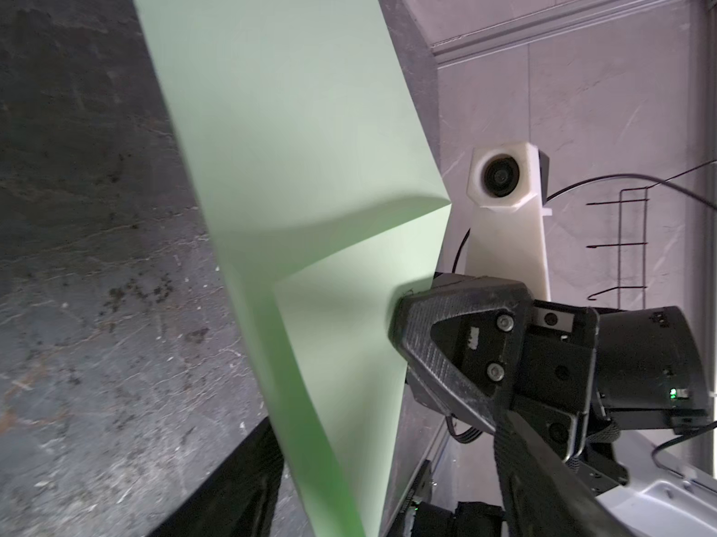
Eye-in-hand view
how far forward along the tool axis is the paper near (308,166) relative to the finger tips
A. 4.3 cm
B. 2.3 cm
B
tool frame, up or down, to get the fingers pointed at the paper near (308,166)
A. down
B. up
B
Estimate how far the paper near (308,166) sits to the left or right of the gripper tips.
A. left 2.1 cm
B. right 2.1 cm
A
